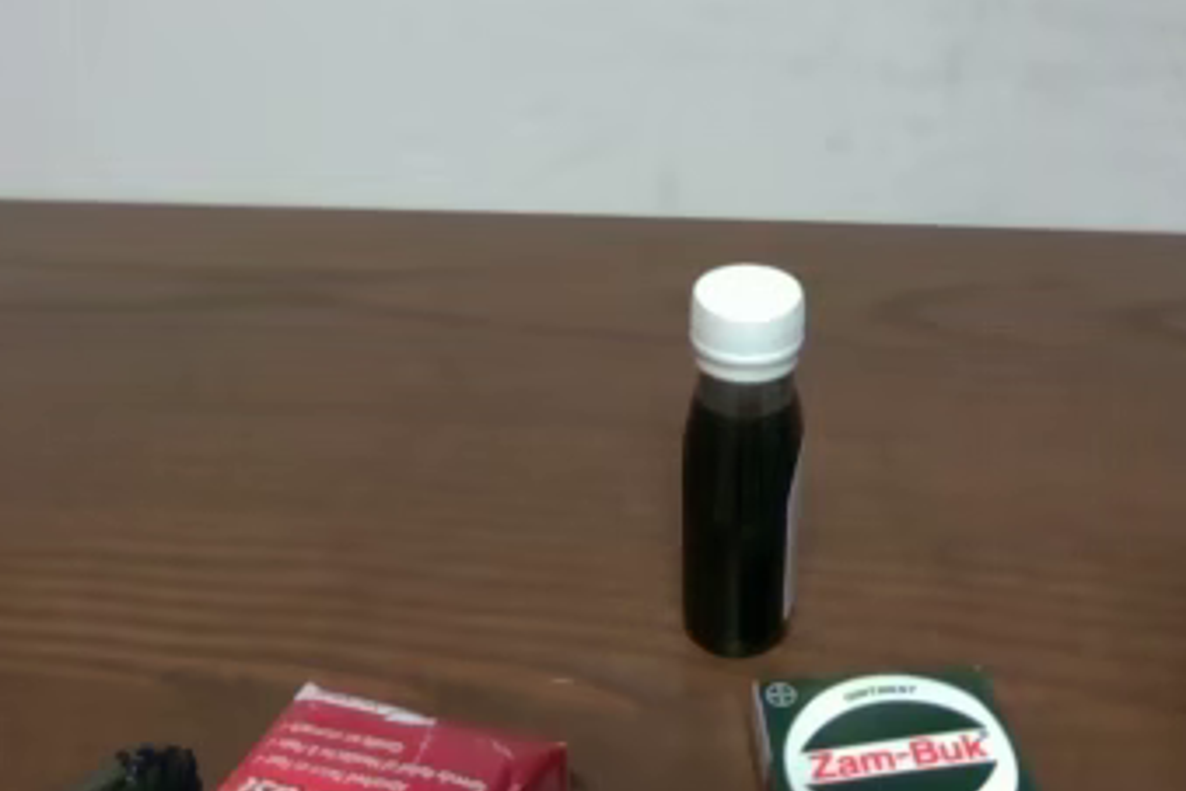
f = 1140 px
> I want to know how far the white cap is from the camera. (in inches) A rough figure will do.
11 inches
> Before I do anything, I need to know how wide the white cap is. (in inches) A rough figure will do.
1 inch
